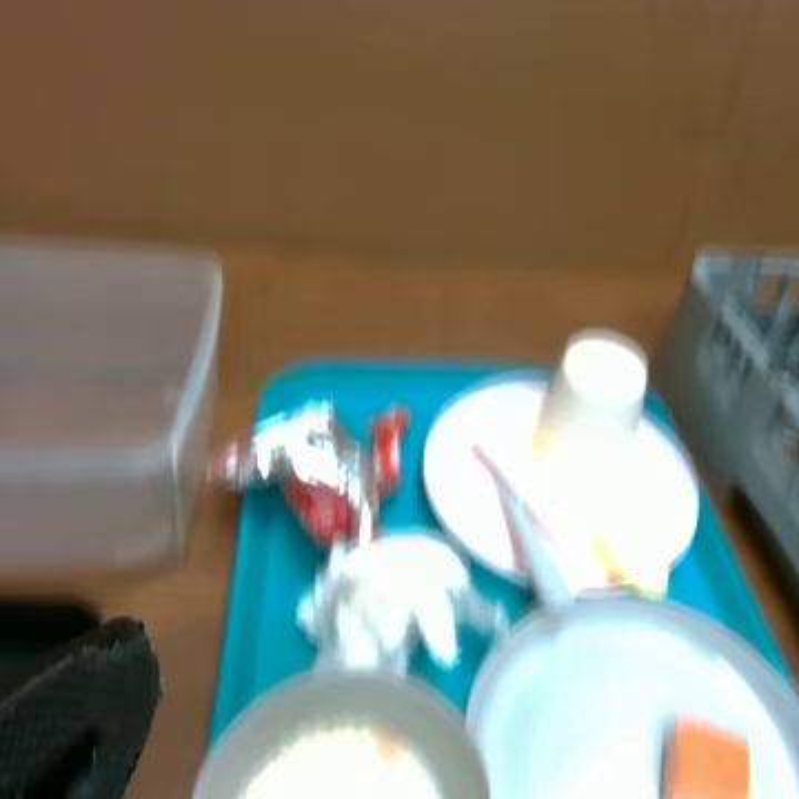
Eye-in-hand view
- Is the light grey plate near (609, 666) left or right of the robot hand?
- right
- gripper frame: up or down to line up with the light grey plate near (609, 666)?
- down
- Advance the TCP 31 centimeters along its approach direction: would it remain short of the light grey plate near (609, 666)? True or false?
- false
